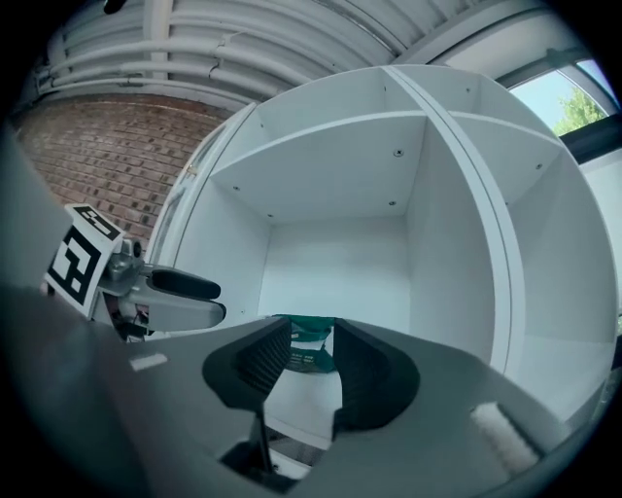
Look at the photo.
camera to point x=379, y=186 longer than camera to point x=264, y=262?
no

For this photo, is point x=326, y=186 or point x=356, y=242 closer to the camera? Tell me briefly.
Closer: point x=326, y=186

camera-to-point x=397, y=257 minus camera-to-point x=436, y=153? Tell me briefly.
Point x=397, y=257 is farther by 6.9 in.

